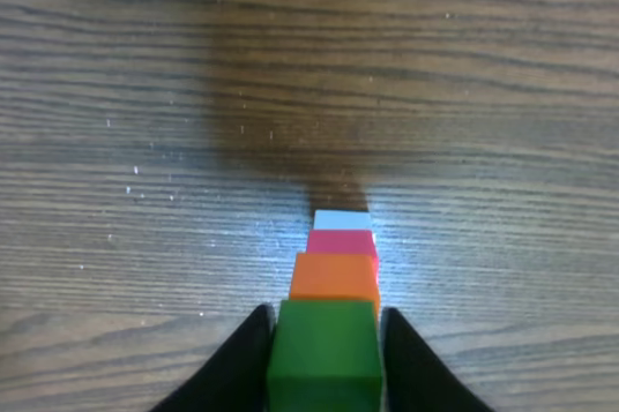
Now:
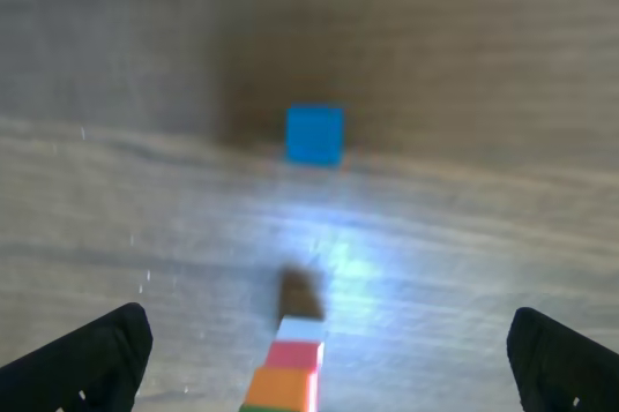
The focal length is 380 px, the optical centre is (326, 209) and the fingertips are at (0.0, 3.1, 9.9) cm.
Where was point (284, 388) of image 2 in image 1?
[341, 274]
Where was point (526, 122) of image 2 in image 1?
out of view
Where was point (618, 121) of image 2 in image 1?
out of view
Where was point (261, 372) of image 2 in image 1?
[304, 260]
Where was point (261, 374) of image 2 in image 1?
[304, 262]
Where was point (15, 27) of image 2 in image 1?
out of view
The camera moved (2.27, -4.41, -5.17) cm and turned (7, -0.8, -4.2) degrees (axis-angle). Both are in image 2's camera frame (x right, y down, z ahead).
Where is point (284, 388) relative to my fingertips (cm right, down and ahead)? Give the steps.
Same point in image 1: (341, 274)
Lens distortion: small
Corrected for the turn = (341, 274) rotated by (-7, 0.8, 4.2) degrees = (340, 324)
Parallax in y = 324 - 388 = -64 px
Pixels from centre = 324 - 209 = 115 px
Depth = (focal length * move down - pixels from centre * move ahead) / parallax = (380 * (-4.41) - 115 * (-5.17)) / (-64) = (-1675.8 - (-594.55)) / (-64) = -1081.25 / (-64) = 16.9 cm
Right of the camera = (x - centre x) * depth / focal length = (284 - 326) * 16.9 / 380 = -1.9 cm
Down from the camera = (y - centre y) * depth / focal length = (388 - 209) * 16.9 / 380 = 8.0 cm
Offset = (right, down, depth) - fingertips = (-1.9, 8.0, 16.9) - (0.0, 3.1, 9.9) = (-1.9, 4.9, 7.0) cm
Between the fingers? no
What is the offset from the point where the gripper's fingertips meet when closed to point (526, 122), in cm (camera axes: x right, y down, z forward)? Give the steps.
Same point in image 1: out of view, so can't triangulate
Depth ~ 20.5 cm
Right of the camera = (x - centre x) * depth / focal length = (526 - 326) * 20.5 / 380 = 10.8 cm
Down from the camera = (y - centre y) * depth / focal length = (122 - 209) * 20.5 / 380 = -4.7 cm
Offset = (right, down, depth) - fingertips = (10.8, -4.7, 20.5) - (0.0, 3.1, 9.9) = (10.8, -7.8, 10.6) cm
Between the fingers? no
